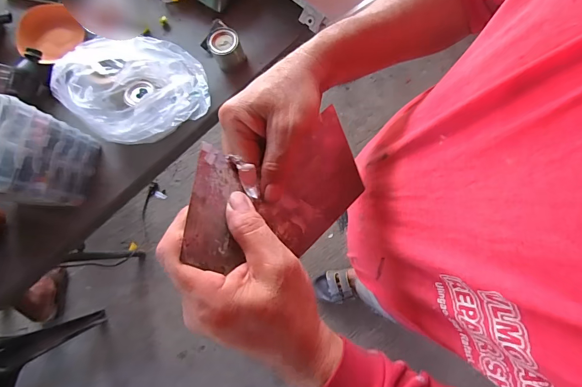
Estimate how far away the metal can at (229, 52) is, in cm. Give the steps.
Edges: (216, 29), (236, 69)
Actual span ≈ 9.8 cm
Apparent span = √((236 − 216)² + (69 − 29)²) = 45 px
Focal length ≈ 350 px
Distance = focal length × actual span / apparent span = 350 × 9.8 / 45 = 76.2 cm
